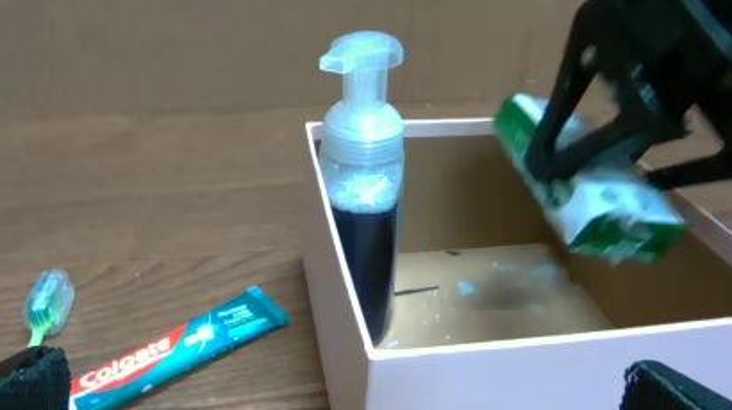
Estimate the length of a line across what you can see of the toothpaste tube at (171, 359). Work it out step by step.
True size ~ 2.2 cm
Endpoints: (160, 337), (179, 375)
Apparent size = sqrt((179 - 160)**2 + (375 - 337)**2) = 42 px
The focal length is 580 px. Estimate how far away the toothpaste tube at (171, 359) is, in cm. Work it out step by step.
Distance from the camera = focal length * true size / apparent size = 580 * 2.2 / 42 = 30.4 cm
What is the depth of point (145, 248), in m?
0.402
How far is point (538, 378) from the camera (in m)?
0.210
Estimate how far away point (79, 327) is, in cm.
33.3
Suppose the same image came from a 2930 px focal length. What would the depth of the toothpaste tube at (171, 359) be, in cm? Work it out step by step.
Distance from the camera = focal length * true size / apparent size = 2930 * 2.2 / 42 = 153.5 cm
